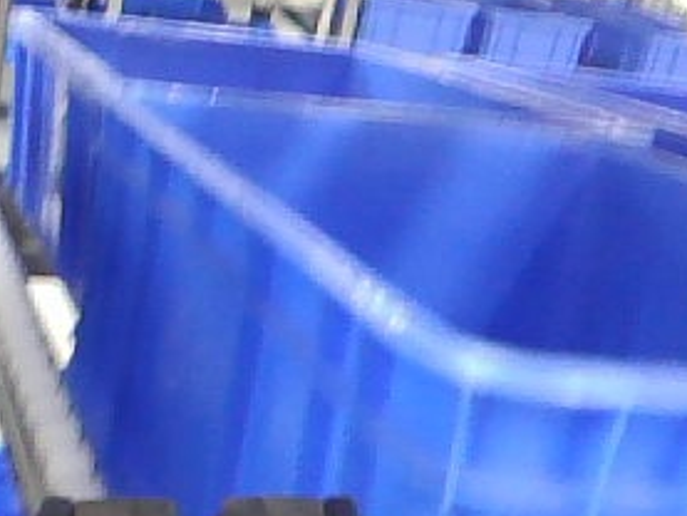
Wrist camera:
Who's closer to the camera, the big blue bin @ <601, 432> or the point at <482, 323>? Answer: The big blue bin @ <601, 432>
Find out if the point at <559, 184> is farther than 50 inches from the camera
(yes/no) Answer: No
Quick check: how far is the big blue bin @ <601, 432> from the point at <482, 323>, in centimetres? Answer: 49.2 centimetres
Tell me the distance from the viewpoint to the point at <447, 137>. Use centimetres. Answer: 71.7 centimetres
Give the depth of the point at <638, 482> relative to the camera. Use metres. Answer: 0.284 metres
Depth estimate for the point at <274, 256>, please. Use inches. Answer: 13.9 inches
